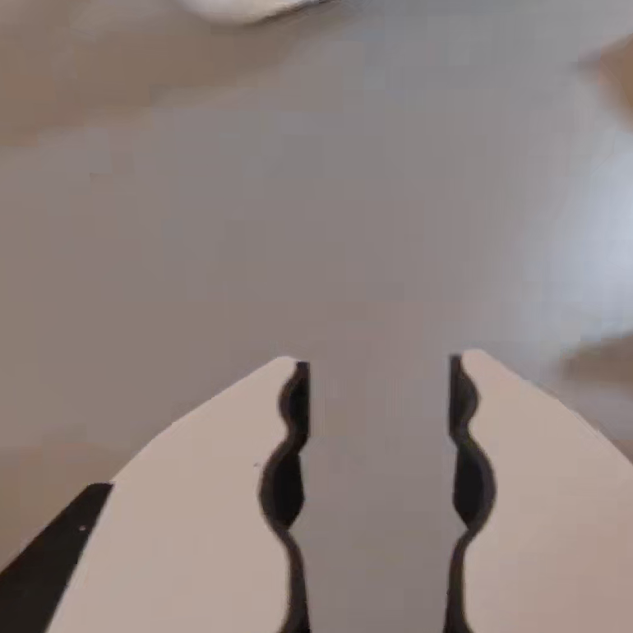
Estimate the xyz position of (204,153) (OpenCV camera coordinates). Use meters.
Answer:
(-0.061, -0.088, 0.410)

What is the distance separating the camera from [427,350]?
0.359 m

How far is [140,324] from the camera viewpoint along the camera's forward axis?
13.58 inches

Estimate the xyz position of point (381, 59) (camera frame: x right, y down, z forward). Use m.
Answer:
(0.048, -0.167, 0.480)

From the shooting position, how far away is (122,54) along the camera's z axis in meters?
0.442

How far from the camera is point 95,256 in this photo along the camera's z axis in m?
0.363

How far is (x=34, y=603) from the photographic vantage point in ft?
0.250

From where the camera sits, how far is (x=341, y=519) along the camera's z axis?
0.302 metres

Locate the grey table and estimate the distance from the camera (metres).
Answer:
[196, 188], 0.396 metres

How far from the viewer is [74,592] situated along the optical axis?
7.7 cm

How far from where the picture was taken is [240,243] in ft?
1.246
